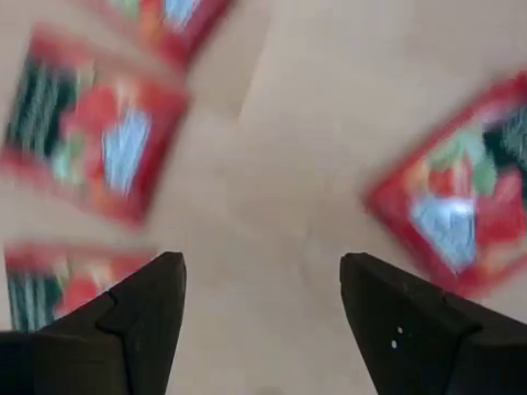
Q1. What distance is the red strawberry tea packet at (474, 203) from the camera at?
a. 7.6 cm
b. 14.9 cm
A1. b

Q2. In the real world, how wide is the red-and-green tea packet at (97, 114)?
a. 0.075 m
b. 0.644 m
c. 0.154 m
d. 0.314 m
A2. a

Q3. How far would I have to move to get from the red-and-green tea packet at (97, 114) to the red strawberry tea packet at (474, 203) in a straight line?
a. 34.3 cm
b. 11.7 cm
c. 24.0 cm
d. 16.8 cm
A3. d

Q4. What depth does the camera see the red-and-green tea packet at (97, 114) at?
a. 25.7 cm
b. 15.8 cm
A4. b

